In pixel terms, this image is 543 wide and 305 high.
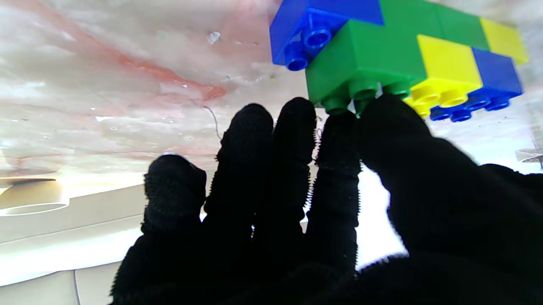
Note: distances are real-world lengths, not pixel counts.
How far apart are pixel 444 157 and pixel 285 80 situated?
0.364 feet

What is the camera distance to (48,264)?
39.6cm

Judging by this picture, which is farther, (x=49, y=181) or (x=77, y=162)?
(x=49, y=181)

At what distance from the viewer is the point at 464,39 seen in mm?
97

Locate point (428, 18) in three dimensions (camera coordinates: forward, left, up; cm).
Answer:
(9.2, -6.6, 5.4)

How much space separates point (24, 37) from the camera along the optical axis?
0.10m

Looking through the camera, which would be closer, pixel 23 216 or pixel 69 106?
pixel 69 106

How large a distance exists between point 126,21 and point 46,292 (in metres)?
0.53

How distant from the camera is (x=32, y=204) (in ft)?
1.36

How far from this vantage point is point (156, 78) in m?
0.14

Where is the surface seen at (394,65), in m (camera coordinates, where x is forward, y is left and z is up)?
(0.084, -0.047, 0.031)

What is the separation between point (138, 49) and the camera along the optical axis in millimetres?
113

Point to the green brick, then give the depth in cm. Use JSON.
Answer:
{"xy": [365, 59], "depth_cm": 8.2}

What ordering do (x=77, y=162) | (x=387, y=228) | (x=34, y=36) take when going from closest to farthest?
(x=34, y=36) < (x=77, y=162) < (x=387, y=228)

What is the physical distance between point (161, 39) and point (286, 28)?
0.192 ft

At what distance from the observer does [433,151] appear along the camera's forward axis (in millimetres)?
62

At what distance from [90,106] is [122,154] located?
15.7cm

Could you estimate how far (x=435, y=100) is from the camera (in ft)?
0.33
